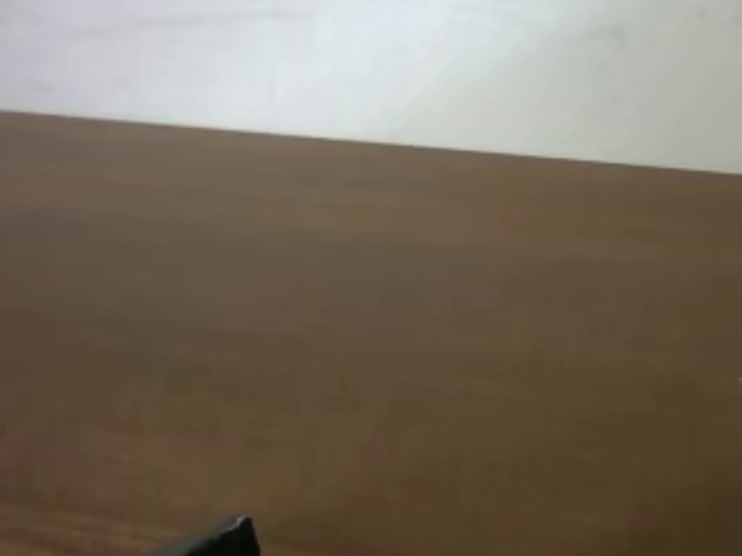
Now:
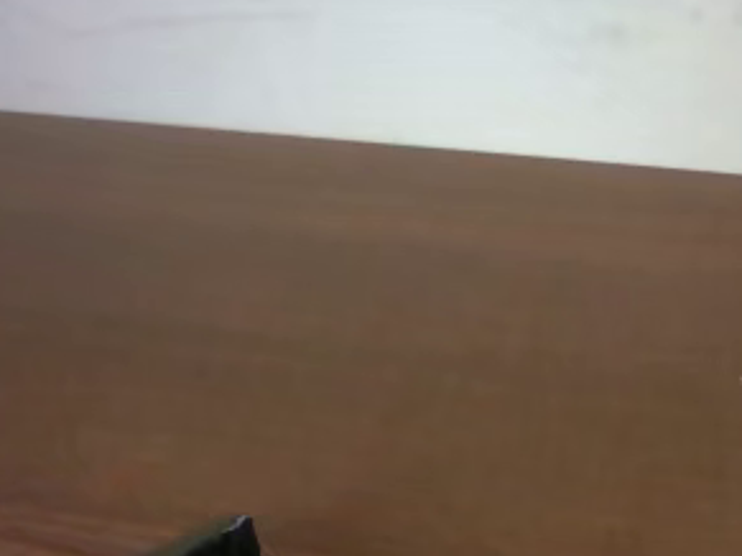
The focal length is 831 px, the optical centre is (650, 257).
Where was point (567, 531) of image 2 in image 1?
[566, 532]
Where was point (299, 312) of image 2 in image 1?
[299, 312]
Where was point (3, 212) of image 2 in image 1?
[4, 212]
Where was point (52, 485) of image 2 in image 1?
[52, 486]
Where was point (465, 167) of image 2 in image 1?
[465, 166]
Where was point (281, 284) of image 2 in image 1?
[281, 284]
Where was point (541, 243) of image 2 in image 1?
[541, 243]
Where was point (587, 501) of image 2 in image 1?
[586, 501]
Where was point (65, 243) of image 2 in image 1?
[65, 243]
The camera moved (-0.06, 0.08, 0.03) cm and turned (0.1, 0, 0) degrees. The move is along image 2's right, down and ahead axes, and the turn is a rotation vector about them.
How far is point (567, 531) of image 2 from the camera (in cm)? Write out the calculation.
Match in image 1: (566, 532)
Lens distortion: small
Without the rotation = (566, 532) rotated by (-0.1, 0, 0) degrees = (566, 534)
Disparity in y = 534 - 531 = 3 px, too small to triangulate
Depth by eye ≈ 32.0 cm
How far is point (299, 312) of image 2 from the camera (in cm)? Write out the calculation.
Match in image 1: (299, 312)
Lens distortion: small
Without the rotation = (299, 312) rotated by (-0.1, 0, 0) degrees = (299, 313)
Disparity in y = 313 - 312 = 1 px, too small to triangulate
Depth by eye ≈ 44.0 cm
